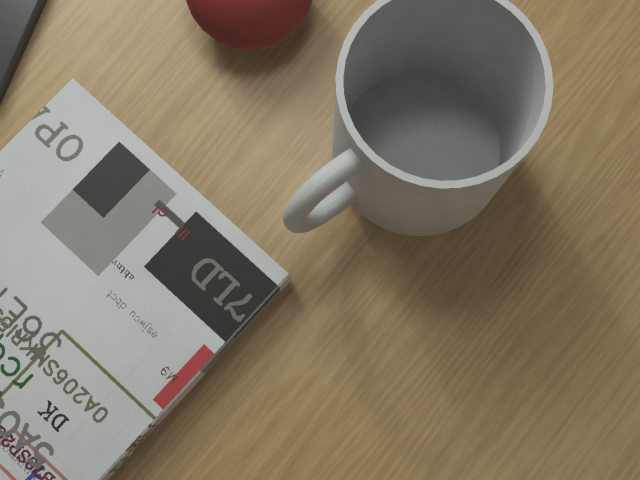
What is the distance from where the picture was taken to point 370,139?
50.5 cm

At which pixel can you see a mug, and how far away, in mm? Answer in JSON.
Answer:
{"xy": [428, 115], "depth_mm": 507}

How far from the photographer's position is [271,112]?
1.679 feet

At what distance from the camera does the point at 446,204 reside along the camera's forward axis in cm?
42.7

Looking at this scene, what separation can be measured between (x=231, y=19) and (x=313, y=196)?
0.351 ft

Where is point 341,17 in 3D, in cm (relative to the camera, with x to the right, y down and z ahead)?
(1.1, -11.1, 52.0)

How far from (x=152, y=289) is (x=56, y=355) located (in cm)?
5.2

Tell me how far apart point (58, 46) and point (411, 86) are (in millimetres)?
176

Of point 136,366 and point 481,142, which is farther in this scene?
point 481,142

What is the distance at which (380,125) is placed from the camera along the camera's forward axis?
1.662ft

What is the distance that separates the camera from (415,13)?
0.435 m

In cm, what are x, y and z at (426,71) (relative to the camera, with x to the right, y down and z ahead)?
(5.2, -8.2, 51.0)

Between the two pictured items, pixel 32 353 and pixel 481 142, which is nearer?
pixel 32 353

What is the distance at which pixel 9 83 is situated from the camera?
51.2cm

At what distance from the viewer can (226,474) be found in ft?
1.585

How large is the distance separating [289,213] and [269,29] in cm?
10.0

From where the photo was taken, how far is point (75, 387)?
470 millimetres

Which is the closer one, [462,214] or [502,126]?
[462,214]
